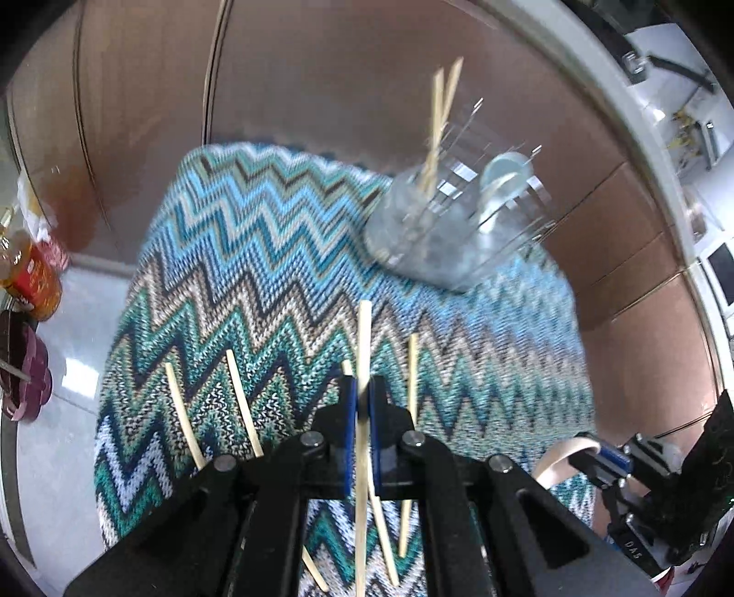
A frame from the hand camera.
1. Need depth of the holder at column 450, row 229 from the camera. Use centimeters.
Depth: 21.8 centimeters.
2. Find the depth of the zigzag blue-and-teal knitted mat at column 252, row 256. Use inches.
Estimated at 8.9 inches.
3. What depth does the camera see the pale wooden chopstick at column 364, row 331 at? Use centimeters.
Estimated at 13.7 centimeters.
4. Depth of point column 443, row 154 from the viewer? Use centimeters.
Looks like 21.1 centimeters.
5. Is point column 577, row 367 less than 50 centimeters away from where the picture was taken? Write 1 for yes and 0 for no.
1
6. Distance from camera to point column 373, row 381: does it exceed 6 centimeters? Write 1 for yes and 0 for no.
1
